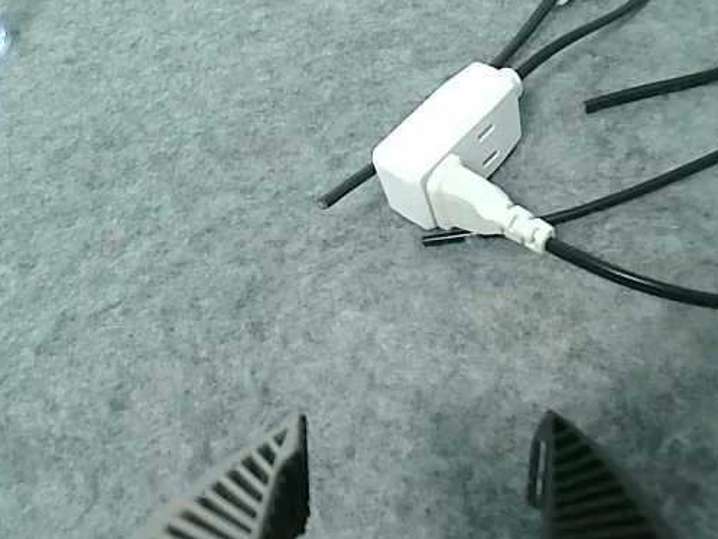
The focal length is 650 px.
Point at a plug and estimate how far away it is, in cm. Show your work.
Pixel: (470, 119)
Edges: (390, 205), (517, 77)
Span in pixels = √((517 - 390)² + (205 - 77)²) = 180 px
Real span ≈ 4.8 cm
Depth = focal length · real span / span in pixels = 650 · 4.8 / 180 = 17.3 cm
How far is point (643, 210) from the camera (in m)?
0.177
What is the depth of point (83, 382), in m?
0.200
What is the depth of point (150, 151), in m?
0.234
